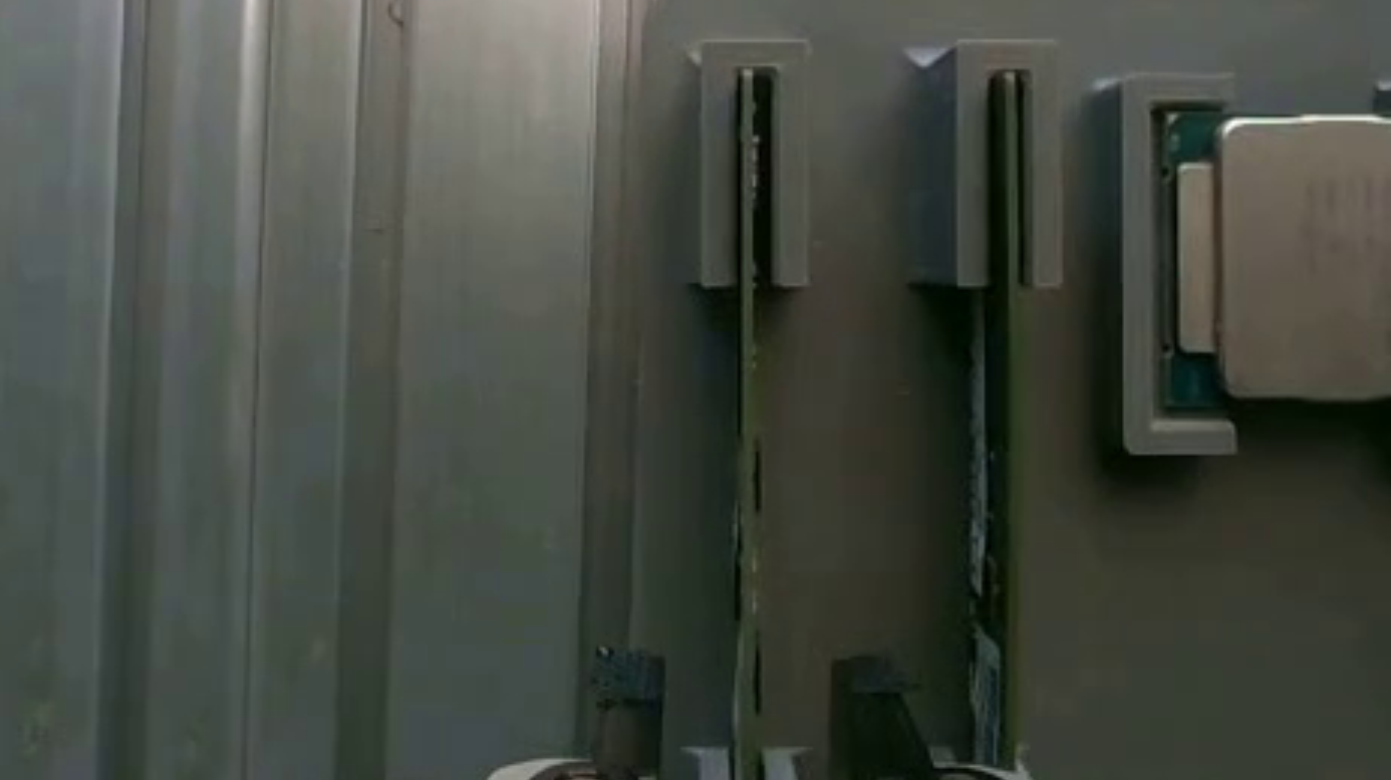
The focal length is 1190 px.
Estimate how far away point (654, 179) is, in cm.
19.5
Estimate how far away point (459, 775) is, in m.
0.19
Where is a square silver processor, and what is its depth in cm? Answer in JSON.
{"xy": [1338, 221], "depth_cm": 17.7}
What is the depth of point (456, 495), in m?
0.20
